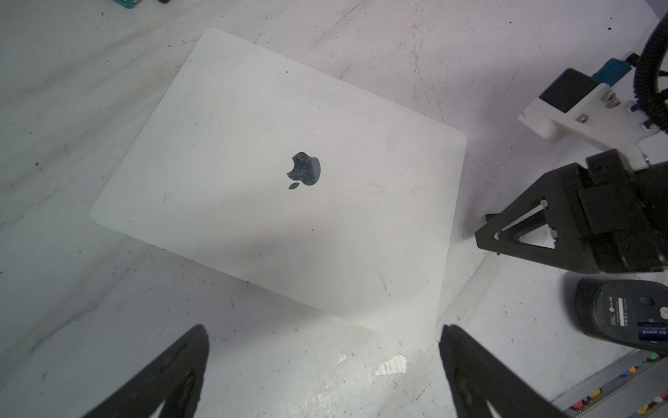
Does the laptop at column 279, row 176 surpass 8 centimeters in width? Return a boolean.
True
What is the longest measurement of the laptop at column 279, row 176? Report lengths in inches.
12.0 inches
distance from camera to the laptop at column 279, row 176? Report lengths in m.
0.220 meters
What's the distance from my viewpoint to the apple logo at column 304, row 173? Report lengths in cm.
22.3 centimeters
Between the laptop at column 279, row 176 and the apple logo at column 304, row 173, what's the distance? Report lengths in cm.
2.4 centimeters
